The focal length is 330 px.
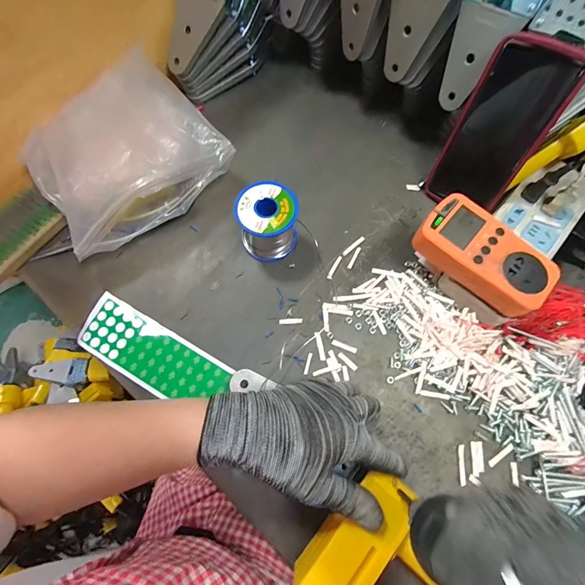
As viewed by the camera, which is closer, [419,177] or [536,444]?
[536,444]

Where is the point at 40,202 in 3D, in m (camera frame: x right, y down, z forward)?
(-0.291, -0.104, 0.382)

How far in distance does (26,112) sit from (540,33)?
50.6cm

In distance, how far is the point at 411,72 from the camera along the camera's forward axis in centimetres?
39.0

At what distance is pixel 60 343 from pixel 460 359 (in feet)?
3.369

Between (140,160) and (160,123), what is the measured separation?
4.7 cm

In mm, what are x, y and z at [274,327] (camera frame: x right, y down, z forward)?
(-20, 38, 364)

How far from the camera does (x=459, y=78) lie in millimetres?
360

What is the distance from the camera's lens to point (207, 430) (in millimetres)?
227

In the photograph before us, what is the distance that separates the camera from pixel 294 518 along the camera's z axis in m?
0.303

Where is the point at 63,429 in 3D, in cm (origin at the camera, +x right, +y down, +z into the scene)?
(-17.1, 10.2, 24.7)

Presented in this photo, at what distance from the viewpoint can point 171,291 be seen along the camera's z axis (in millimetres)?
381

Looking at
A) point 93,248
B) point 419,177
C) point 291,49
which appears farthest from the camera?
point 291,49

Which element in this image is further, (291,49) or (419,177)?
(291,49)

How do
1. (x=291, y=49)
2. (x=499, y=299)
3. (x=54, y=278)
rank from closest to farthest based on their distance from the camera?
(x=499, y=299)
(x=54, y=278)
(x=291, y=49)

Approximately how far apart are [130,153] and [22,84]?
0.127 m

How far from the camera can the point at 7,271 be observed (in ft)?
1.230

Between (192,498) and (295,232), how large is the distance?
1.142ft

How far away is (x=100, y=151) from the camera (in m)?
0.343

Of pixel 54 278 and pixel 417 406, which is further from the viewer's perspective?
pixel 54 278

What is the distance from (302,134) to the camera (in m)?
0.458

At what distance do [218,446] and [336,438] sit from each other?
0.274ft

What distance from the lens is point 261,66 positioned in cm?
50.1
